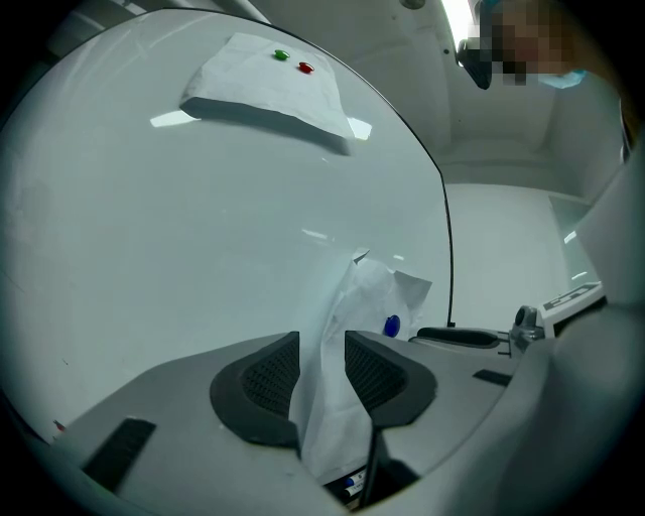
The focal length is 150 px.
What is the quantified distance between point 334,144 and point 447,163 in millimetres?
2237

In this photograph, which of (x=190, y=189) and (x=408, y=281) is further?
(x=408, y=281)

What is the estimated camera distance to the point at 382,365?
6.4 cm

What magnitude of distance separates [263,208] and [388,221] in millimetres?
164

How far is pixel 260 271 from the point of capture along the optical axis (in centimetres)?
10.5

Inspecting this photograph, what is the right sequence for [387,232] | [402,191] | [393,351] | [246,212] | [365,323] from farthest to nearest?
[402,191]
[387,232]
[365,323]
[246,212]
[393,351]

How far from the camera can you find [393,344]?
78 mm

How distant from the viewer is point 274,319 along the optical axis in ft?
0.34

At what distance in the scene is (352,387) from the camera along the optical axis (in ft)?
0.43

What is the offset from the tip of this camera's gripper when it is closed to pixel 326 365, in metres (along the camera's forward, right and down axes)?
(0.010, -0.006, 0.044)

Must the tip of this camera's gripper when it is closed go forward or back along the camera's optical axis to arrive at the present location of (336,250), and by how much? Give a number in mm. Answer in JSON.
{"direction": "forward", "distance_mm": 34}

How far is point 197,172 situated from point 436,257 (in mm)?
420

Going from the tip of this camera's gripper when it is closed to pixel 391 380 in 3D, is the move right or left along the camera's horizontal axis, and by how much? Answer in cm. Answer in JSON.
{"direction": "right", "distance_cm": 2.3}

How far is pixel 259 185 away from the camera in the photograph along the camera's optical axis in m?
0.11

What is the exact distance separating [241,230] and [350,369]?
0.13m

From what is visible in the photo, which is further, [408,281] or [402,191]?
[402,191]

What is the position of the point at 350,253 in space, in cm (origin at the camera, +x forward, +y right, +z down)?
(15.3, 2.7, -0.4)

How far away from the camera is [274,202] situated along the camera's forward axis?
11.7cm

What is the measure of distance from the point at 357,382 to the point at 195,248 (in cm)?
14.3

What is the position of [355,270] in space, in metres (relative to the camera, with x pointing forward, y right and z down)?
(0.150, 0.031, 0.014)

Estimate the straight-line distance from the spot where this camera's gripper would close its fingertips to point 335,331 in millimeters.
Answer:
23

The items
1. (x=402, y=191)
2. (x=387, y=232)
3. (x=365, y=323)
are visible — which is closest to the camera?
(x=365, y=323)

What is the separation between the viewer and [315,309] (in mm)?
123

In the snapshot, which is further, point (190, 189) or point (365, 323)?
point (365, 323)

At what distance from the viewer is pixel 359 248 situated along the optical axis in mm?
161

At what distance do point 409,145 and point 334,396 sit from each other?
537mm

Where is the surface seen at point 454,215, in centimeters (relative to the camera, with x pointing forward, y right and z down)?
(112.7, 120.2, -38.8)
